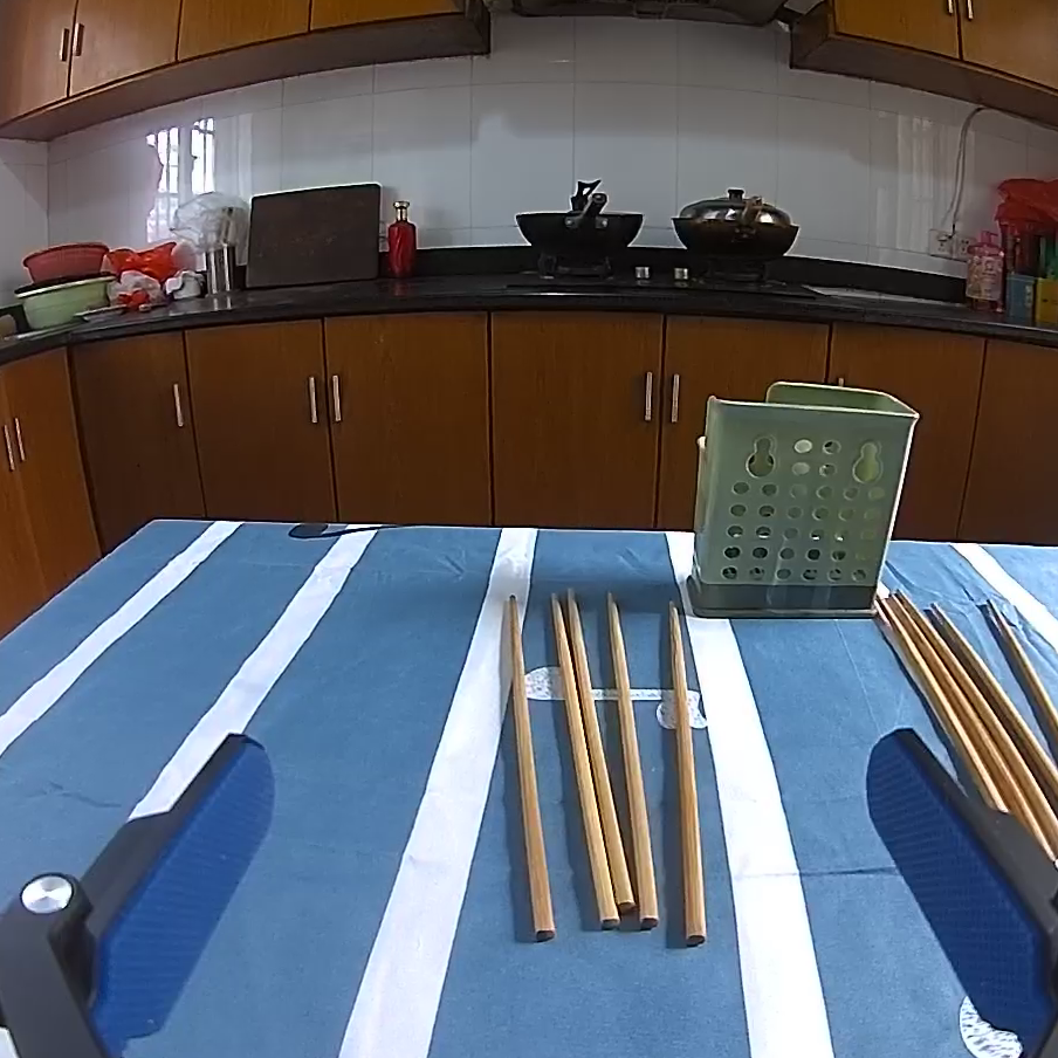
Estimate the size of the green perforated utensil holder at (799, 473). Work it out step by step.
Actual span ≈ 15.6 cm
Opposite edges: (794, 614), (812, 383)
Span in the image = √((812 − 794)² + (614 − 383)²) = 232 px
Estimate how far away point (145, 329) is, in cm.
149.4
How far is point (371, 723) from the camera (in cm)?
34.9
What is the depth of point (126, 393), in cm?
155.6
